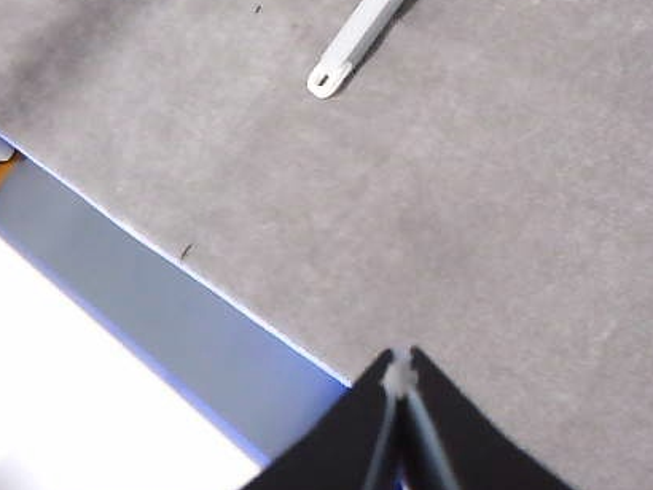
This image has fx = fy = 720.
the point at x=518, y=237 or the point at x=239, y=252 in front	the point at x=518, y=237
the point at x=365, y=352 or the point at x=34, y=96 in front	the point at x=365, y=352
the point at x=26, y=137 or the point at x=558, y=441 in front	the point at x=558, y=441
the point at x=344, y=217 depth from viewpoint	36 centimetres
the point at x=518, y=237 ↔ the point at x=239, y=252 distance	15 centimetres
